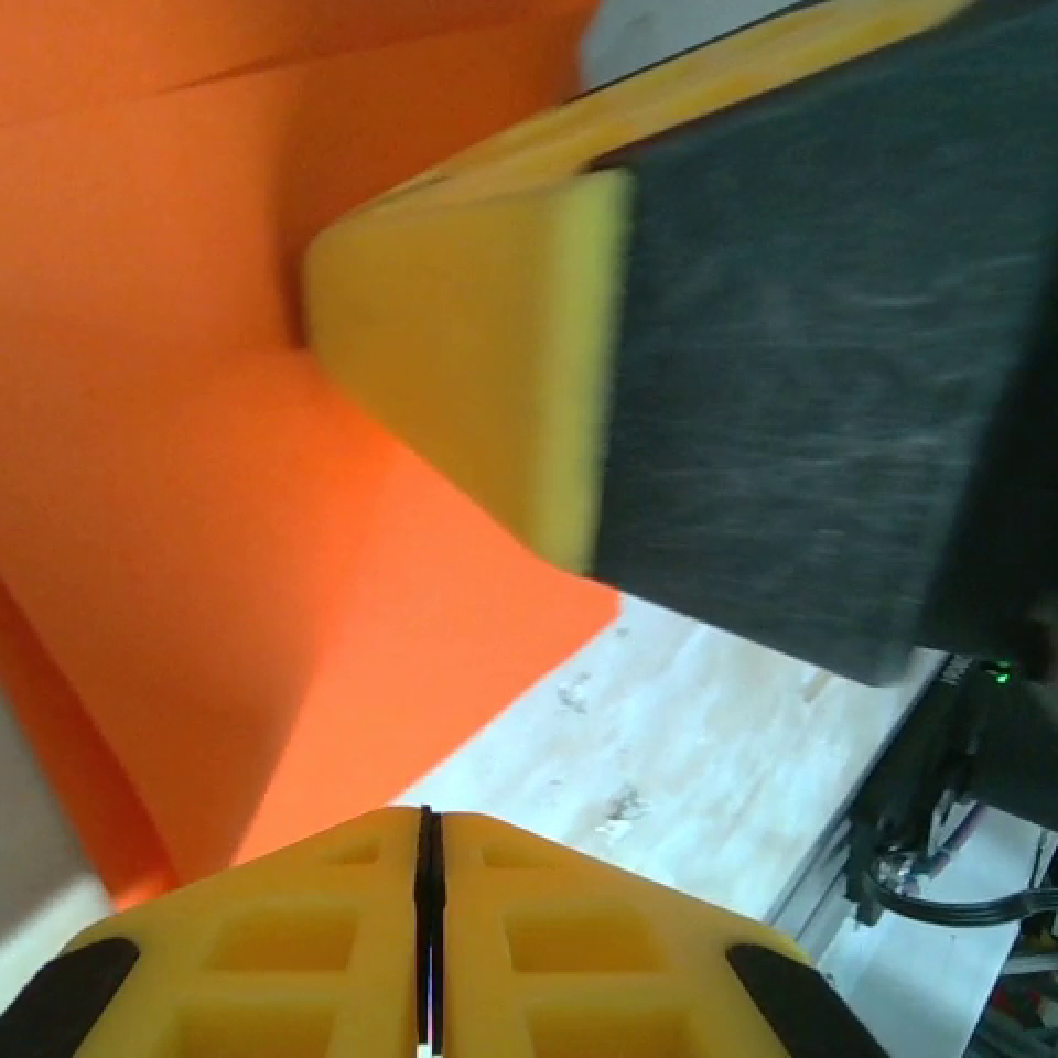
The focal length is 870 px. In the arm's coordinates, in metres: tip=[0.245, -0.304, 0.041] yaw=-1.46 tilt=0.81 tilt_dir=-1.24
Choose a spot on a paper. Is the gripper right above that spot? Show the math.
Paper: pixel (155, 441)
Spot straight below the gripper: (285, 760)
Offset right in the image ≈ -0.015 m
Offset up in the image ≈ 0.043 m
Image right, in the arm's axes = (cos(yaw), sin(yaw)) = (cos(-1.46), sin(-1.46)) = (0.111, -0.994)
Image up, in the arm's axes = (-sin(yaw), cos(yaw)) = (0.994, 0.111)
Move = offset right * image right + offset up * image up = -0.015 * (0.111, -0.994) + 0.043 * (0.994, 0.111) = (0.041, 0.020) m
Target = tip + move = (0.245, -0.304) + (0.041, 0.020) = (0.286, -0.284) m
Length of the move = sqrt(0.041^2 + 0.020^2) = 0.046 m
Lined up (within 0.02 m)? 0.046 >= 0.02, so no
